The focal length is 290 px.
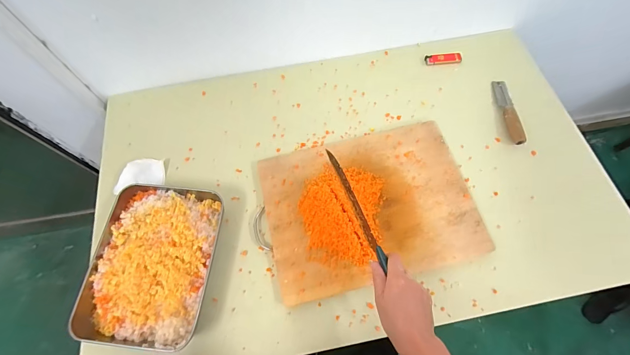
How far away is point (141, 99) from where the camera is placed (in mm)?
661

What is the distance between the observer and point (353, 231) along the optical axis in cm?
50.1

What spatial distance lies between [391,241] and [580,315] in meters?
1.133

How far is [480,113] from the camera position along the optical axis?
63.5cm

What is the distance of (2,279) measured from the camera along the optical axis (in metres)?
1.181

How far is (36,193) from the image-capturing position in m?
1.362

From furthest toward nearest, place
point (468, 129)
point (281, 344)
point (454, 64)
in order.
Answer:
point (454, 64) → point (468, 129) → point (281, 344)

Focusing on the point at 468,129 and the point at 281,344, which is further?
the point at 468,129

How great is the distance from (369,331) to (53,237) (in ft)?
4.663

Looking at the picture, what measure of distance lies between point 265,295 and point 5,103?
2.260 feet

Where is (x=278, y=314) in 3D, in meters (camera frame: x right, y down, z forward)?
(-0.060, 0.229, 0.489)

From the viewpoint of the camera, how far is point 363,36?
172.2 centimetres

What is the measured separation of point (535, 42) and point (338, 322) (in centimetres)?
239.9

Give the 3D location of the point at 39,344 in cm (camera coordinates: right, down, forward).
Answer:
(-103.4, 62.8, 109.8)

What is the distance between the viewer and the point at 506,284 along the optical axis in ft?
1.624

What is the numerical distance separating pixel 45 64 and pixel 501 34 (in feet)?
3.183

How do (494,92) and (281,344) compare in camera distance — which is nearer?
(281,344)

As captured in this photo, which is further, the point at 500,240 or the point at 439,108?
the point at 439,108

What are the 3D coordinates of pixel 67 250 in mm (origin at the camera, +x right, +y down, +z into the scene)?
(-1038, 305, 1224)

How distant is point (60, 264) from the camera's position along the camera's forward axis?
1.200 metres

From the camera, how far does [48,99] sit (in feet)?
2.292

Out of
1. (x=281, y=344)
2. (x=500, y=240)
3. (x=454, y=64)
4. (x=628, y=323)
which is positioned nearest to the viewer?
(x=281, y=344)

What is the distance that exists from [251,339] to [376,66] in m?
0.617
